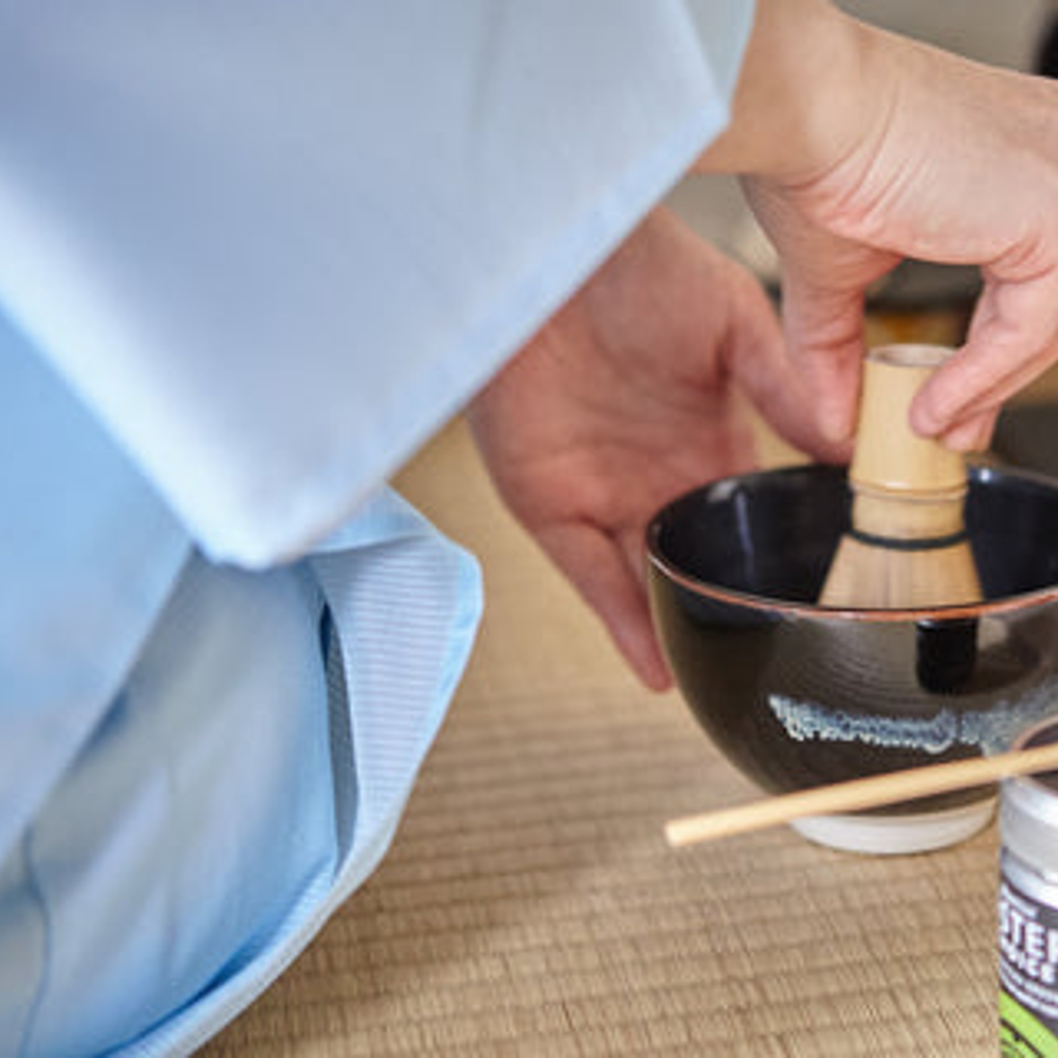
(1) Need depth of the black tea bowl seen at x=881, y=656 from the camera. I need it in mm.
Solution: about 695 millimetres
